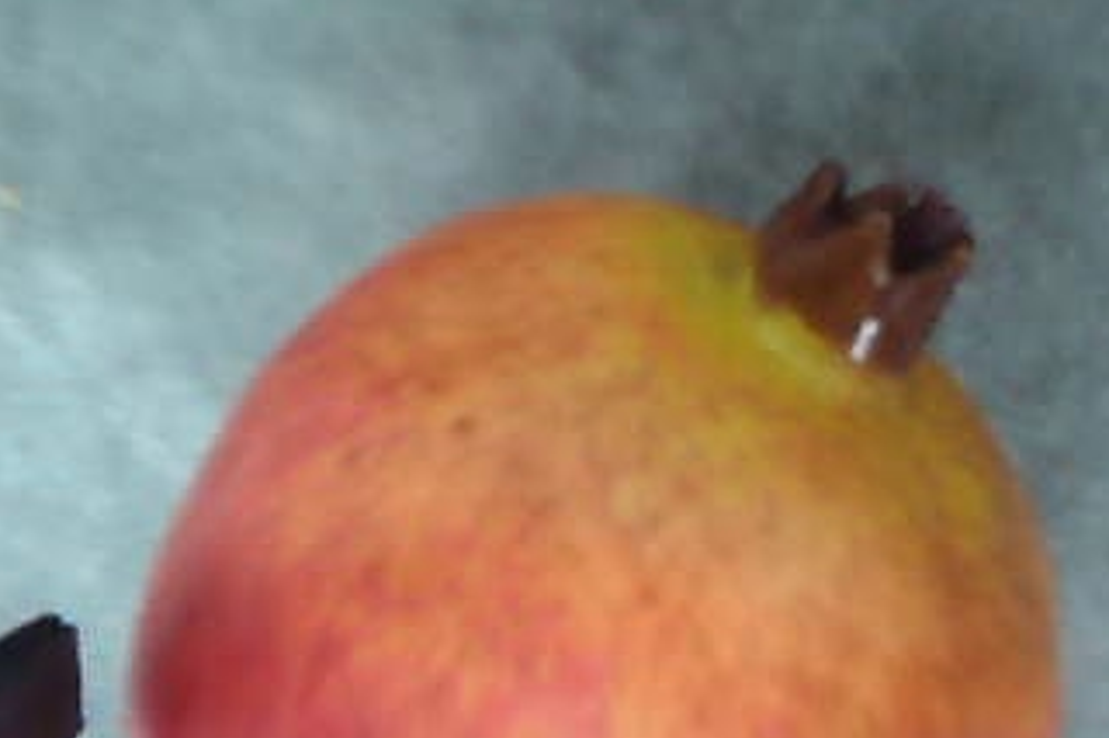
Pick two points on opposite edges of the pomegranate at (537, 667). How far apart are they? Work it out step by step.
Actual span ~ 7.2 cm
Edges: (136, 714), (1055, 607)
Apparent span = sqrt((1055 - 136)**2 + (714 - 607)**2) = 925 px
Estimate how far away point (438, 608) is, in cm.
10.7
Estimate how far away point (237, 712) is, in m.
0.110
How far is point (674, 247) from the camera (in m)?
0.128
